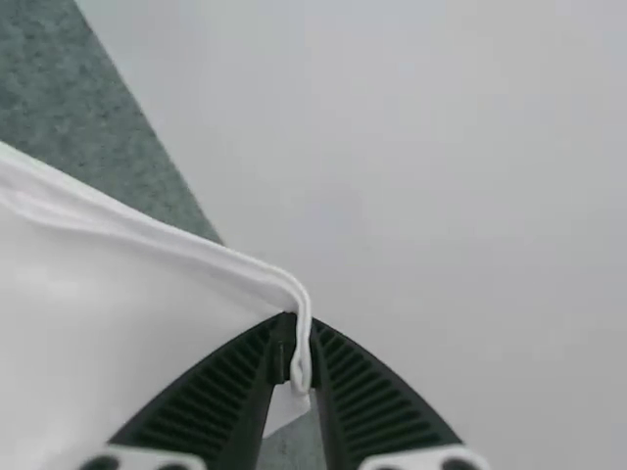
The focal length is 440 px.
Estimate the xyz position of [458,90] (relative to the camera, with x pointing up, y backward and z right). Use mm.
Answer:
(91, -278, 85)

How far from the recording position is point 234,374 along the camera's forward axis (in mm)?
99

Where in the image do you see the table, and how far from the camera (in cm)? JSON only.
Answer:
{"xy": [59, 97], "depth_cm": 29.0}

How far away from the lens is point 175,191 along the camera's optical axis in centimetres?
35.1

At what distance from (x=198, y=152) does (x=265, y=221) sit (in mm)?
75

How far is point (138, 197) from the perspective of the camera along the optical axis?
32.3 cm

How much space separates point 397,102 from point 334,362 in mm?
218

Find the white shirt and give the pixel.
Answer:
[118,313]

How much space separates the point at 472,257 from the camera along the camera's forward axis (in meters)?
0.32

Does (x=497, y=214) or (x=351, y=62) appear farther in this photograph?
(x=497, y=214)

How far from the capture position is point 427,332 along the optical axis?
36.5cm

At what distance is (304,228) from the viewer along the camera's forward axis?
13.94 inches

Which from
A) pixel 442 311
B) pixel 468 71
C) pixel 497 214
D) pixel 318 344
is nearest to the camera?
pixel 318 344

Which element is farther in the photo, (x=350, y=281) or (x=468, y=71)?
(x=350, y=281)

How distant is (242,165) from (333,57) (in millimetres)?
110

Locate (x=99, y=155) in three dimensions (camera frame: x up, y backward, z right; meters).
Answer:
(0.055, -0.305, -0.154)

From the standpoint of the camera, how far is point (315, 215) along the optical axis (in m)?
0.34

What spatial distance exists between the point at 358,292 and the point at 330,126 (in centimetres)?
14.2

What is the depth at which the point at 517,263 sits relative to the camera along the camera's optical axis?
0.32 m
